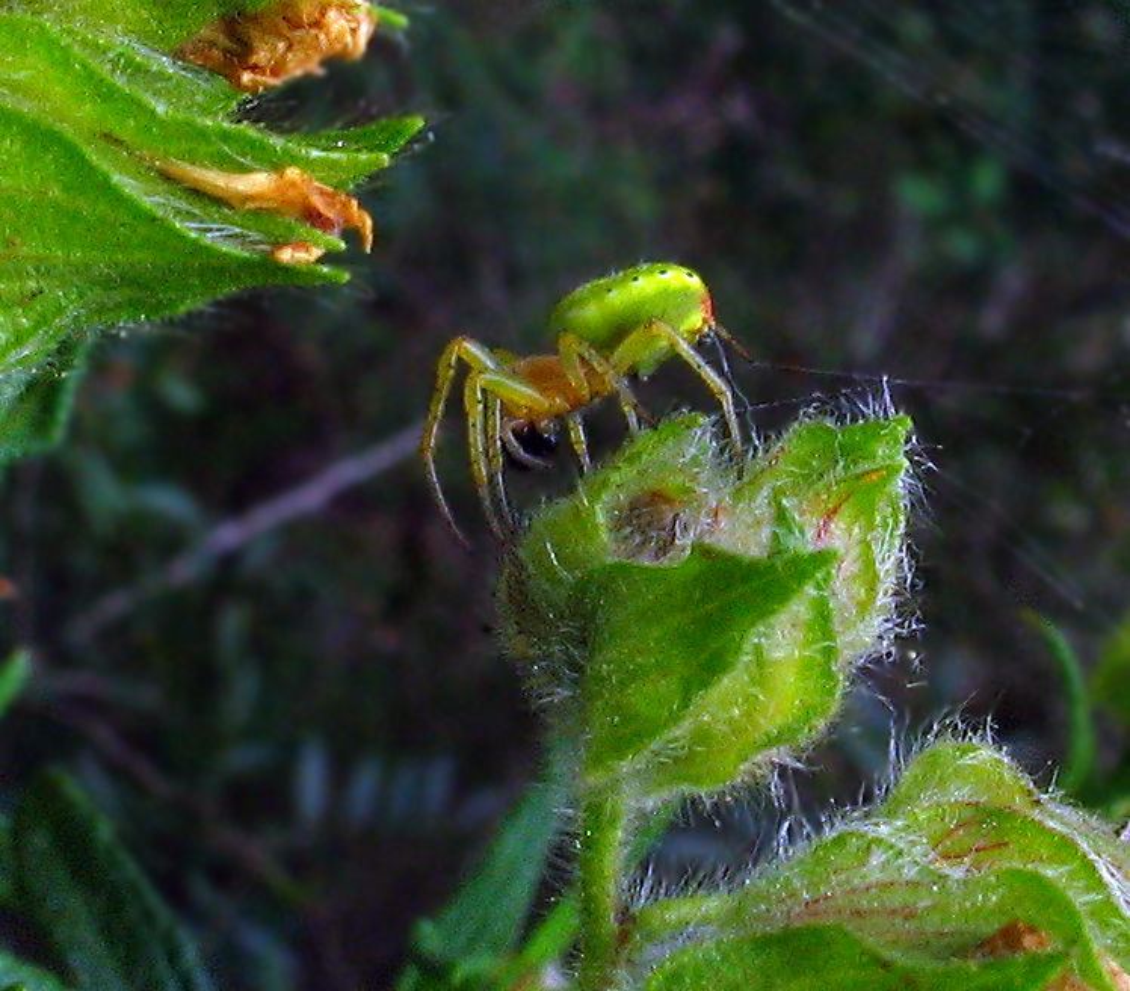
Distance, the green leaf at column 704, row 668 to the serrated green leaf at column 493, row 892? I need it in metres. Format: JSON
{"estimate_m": 0.023}
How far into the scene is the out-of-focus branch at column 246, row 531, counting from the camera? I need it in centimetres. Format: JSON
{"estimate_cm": 13.0}
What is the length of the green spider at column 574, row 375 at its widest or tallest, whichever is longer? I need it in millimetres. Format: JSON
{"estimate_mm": 13}
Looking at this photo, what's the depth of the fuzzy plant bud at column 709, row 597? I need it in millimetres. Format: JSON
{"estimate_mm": 65}
